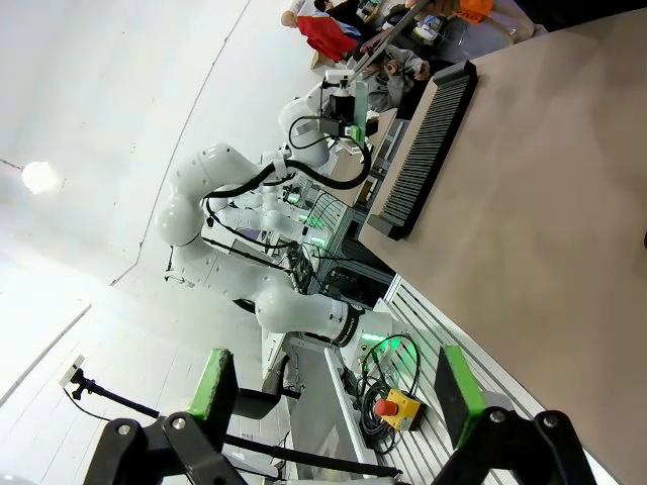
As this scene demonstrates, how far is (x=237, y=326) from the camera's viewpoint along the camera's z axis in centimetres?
486.4

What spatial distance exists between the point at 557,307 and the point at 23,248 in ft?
17.16

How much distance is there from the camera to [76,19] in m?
3.67

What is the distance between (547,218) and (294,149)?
1.815ft

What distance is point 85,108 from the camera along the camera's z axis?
414.3cm

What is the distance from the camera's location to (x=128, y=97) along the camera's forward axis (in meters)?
4.28

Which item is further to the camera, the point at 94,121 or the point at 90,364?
the point at 94,121

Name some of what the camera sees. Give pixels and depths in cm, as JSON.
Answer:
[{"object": "black slotted rack", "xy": [425, 140], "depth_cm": 88.9}]

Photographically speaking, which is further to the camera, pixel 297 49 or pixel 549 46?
pixel 297 49

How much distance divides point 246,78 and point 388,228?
4.59 m

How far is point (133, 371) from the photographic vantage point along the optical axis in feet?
9.79

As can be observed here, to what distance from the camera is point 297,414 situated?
1287 millimetres

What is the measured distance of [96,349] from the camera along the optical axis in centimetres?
293.9

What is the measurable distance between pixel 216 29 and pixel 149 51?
3.295 ft

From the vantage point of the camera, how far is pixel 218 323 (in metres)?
4.70

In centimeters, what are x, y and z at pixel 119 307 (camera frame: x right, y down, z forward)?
(-241.3, 67.5, 379.0)

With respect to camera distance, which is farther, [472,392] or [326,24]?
[326,24]

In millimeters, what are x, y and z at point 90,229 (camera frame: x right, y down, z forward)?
(-3485, -306, 4640)
